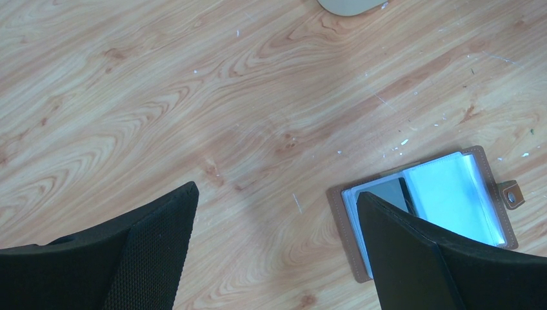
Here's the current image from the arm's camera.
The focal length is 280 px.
Which side of the wallet at pixel <411, 177> do I put my fingers on to slide it farther from the gripper, right or left, in the camera view?
=> left
Taking the gripper as zero, is the wallet at pixel <411, 177>'s sideways error toward the camera's right or left?
=> right
